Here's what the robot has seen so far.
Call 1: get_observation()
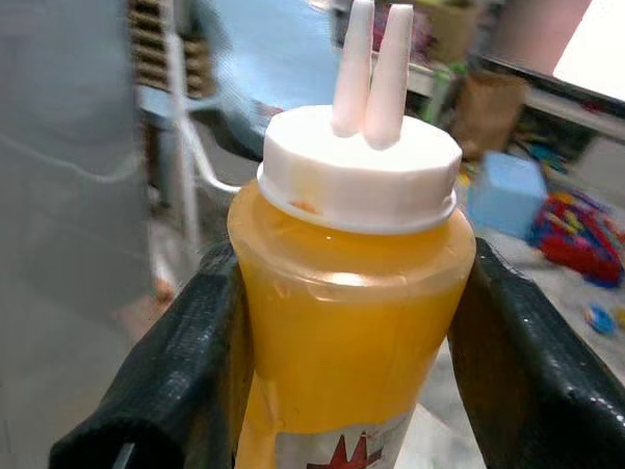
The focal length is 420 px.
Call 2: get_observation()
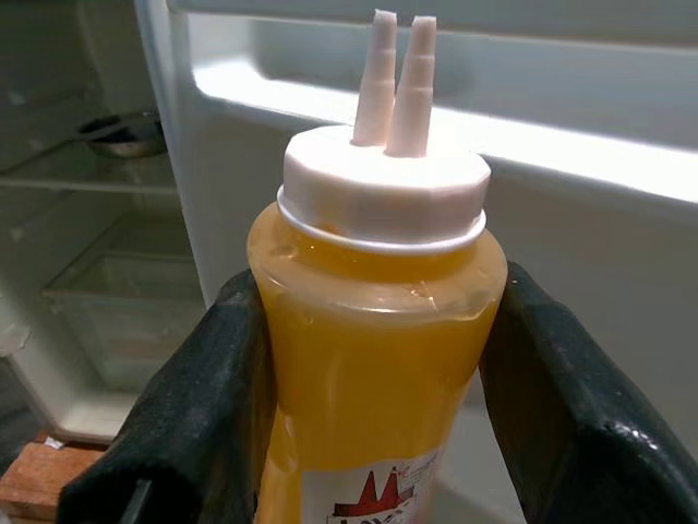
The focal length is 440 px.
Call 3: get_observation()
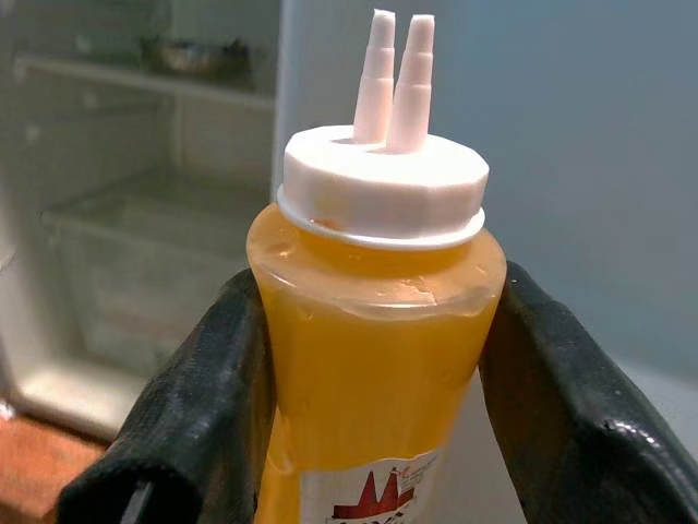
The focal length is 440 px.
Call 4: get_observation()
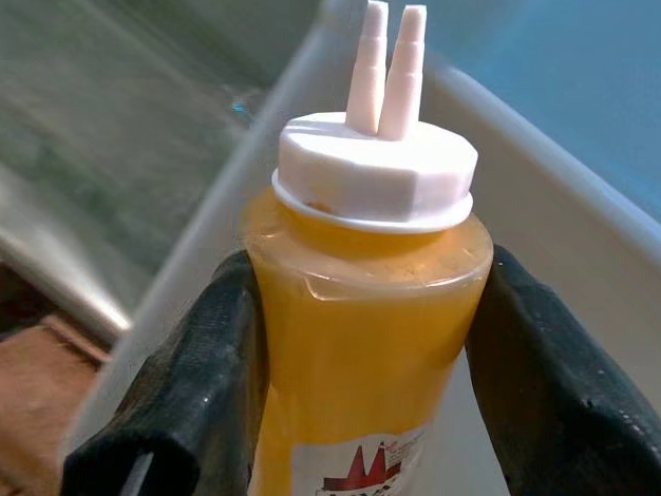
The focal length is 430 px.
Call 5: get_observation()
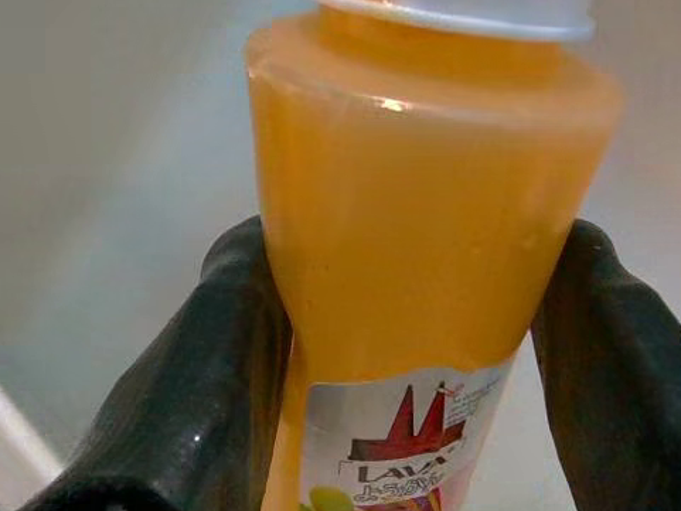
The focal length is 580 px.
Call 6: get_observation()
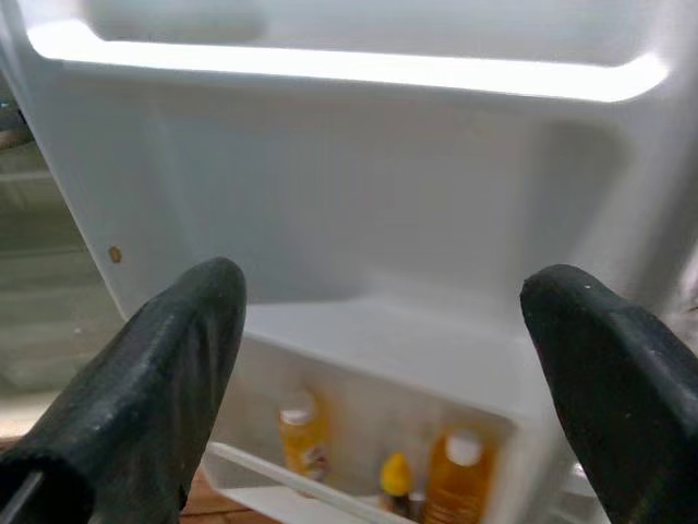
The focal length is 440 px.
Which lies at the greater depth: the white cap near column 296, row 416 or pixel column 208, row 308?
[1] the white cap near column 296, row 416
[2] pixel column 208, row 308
1
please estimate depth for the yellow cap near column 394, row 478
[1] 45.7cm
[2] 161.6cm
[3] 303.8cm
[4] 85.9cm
1
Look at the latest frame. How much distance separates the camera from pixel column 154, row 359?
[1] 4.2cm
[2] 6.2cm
2
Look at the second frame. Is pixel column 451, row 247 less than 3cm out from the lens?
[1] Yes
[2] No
2
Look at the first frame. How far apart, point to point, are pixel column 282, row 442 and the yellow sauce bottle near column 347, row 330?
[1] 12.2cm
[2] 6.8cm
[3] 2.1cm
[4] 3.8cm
4
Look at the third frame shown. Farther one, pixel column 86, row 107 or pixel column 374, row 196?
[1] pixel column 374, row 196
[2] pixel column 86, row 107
2
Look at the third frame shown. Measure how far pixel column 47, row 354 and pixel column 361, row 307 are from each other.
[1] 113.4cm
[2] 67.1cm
2
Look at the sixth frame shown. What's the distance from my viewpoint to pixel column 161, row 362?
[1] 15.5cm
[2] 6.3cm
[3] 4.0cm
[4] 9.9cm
2
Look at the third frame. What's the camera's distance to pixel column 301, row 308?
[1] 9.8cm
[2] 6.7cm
2
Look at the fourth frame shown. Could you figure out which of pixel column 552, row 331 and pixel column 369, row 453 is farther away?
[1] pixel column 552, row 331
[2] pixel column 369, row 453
2
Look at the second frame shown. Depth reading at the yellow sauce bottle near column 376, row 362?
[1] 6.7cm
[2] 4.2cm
1
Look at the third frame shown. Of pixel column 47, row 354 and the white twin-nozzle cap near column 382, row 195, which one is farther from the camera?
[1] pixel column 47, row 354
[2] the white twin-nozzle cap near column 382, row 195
1
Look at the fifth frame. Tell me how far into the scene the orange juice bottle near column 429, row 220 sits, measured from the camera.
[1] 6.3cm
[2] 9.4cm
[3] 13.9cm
1
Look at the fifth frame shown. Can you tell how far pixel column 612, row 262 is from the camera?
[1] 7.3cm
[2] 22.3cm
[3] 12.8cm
1
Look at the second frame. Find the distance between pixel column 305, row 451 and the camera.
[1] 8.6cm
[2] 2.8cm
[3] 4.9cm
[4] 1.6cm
1
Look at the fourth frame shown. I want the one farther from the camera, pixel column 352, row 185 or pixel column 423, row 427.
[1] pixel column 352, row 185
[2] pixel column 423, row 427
2
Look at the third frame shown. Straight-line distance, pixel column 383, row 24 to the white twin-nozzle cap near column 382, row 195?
2.4cm
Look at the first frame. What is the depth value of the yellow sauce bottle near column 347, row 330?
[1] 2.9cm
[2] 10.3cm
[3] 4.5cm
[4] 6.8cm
4
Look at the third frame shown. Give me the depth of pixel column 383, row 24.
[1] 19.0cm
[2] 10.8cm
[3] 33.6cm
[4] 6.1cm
4
